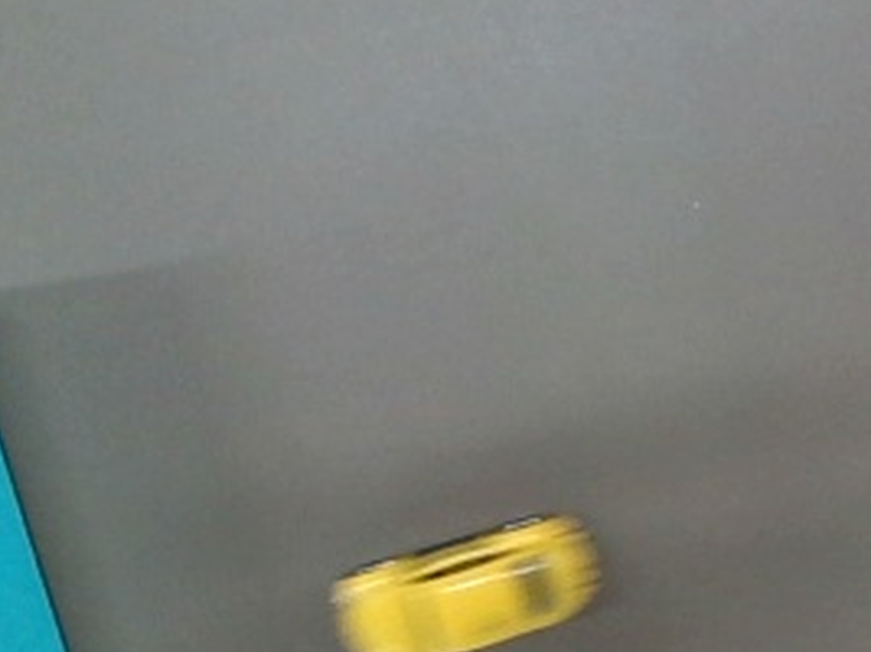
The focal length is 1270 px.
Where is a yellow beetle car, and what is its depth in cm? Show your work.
Pixel: (490, 585)
Edges: (452, 543), (483, 646)
Size in pixels = √((483 − 452)² + (646 − 543)²) = 108 px
Real size ≈ 4.5 cm
Depth = focal length × real size ÷ size in pixels = 1270 × 4.5 ÷ 108 = 52.9 cm
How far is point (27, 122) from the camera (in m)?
0.54
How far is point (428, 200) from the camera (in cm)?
54.3
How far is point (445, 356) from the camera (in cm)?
55.1
